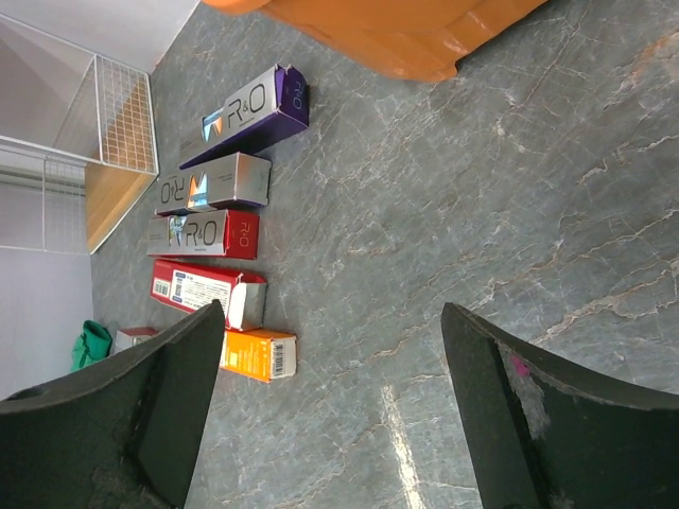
From the camera's view, does the orange toothpaste carton @ (260, 354) sit left or right of the gripper?
Answer: left
From the red carton @ (185, 286), is the gripper toward the left or right edge of the image?
Answer: right
Would a 46 cm forward shift leave the gripper's fingertips beyond the red carton @ (185, 286)? Yes or no?
Answer: yes
